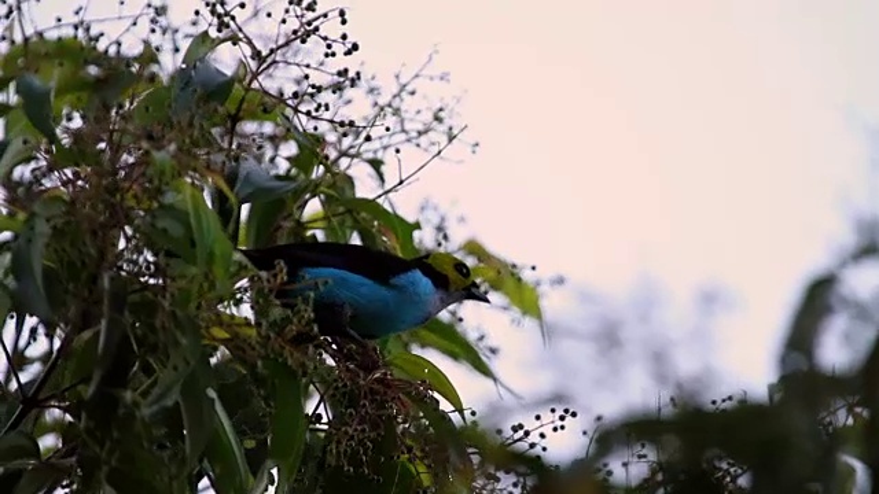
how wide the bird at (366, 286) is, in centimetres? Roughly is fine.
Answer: approximately 4 centimetres
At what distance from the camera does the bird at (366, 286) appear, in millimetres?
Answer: approximately 884 millimetres
